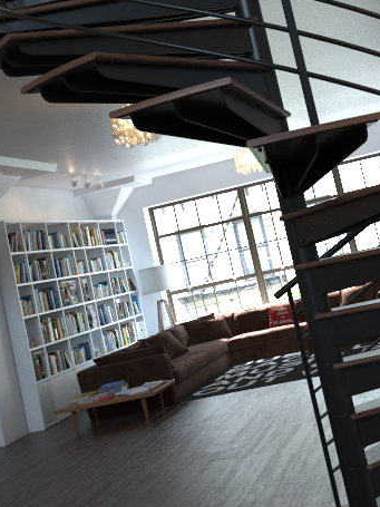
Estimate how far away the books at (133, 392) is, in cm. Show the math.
Edge pixels: (114, 394), (148, 389)
Physical span ≈ 37.1 cm
Span in the image = √((148 - 114)² + (394 - 389)²) = 34 px
Focal length ≈ 990 px
Distance from the camera = focal length · physical span / span in the image = 990 · 37.1 / 34 = 1080.3 cm
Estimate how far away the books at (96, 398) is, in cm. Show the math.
Edge pixels: (77, 402), (114, 394)
Physical span ≈ 40.3 cm
Span in the image = √((114 - 77)² + (402 - 394)²) = 38 px
Distance from the camera = focal length · physical span / span in the image = 990 · 40.3 / 38 = 1049.9 cm
